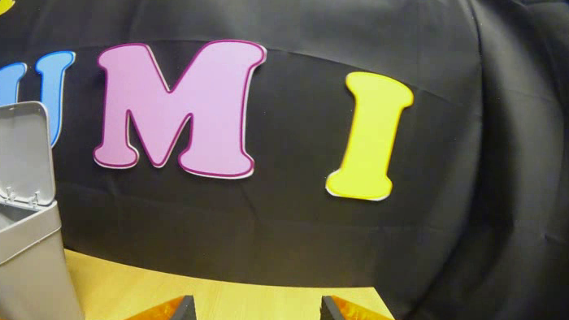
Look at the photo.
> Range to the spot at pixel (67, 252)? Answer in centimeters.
50.1 centimeters
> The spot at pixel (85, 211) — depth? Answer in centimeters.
48.9 centimeters
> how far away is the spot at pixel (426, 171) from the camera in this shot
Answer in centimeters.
60.5 centimeters
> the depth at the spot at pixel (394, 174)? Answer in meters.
0.586 meters
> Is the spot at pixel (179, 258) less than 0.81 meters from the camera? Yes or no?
Yes
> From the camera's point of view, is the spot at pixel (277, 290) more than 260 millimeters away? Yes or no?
Yes
